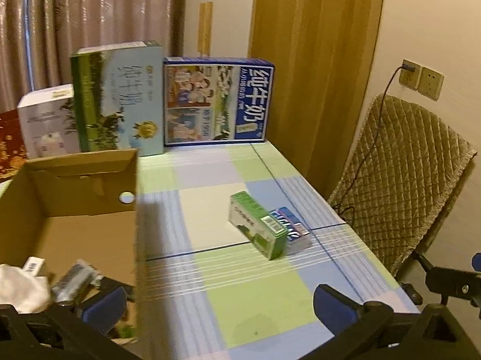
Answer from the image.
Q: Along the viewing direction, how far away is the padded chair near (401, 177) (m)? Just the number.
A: 0.782
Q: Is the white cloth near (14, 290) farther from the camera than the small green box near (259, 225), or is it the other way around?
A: small green box
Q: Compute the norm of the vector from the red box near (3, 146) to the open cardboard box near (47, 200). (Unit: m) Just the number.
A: 0.238
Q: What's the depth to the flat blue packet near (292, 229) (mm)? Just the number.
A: 471
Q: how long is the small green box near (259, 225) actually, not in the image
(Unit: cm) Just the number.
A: 12.3
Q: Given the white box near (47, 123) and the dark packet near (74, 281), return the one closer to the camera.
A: dark packet
